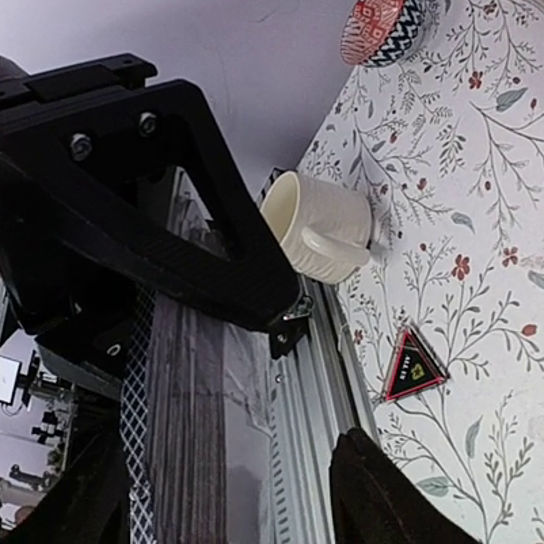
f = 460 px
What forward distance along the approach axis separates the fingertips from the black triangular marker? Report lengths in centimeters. 17.0
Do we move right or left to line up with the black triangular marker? right
